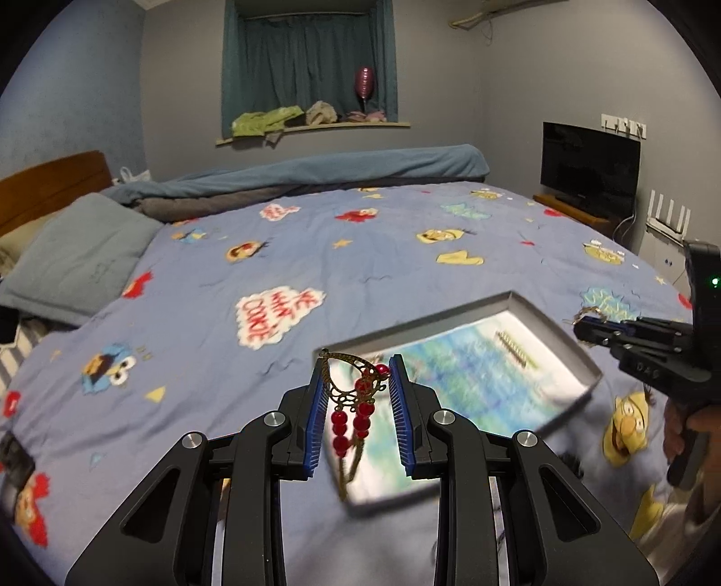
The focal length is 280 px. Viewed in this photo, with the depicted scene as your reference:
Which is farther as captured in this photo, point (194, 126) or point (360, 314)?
point (194, 126)

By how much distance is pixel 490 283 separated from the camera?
45.2cm

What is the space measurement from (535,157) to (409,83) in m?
1.216

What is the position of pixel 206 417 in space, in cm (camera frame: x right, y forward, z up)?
(-17.9, 26.4, -13.8)

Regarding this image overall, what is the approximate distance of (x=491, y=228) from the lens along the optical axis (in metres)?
0.677

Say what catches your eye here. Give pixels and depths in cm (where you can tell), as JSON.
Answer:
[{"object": "TV", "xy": [590, 167]}, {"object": "grey tray", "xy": [586, 361], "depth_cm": 23.9}, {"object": "grey pillow", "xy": [77, 257]}, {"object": "blue cartoon-print cover", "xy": [271, 271], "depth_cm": 54.6}]

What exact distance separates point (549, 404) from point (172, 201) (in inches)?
51.65

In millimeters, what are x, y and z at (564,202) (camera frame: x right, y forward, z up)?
(1226, 1268, 578)

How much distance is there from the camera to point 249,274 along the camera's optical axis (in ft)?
1.779

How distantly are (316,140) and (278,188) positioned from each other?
1231 mm

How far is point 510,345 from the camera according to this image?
1.052ft

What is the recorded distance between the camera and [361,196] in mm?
1009

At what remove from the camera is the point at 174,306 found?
0.443 m

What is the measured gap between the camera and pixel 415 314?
15.74 inches

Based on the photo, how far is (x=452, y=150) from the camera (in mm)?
1176

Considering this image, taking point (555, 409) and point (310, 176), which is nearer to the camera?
point (555, 409)

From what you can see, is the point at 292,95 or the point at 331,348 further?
the point at 292,95

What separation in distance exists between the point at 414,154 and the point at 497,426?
4.057 feet
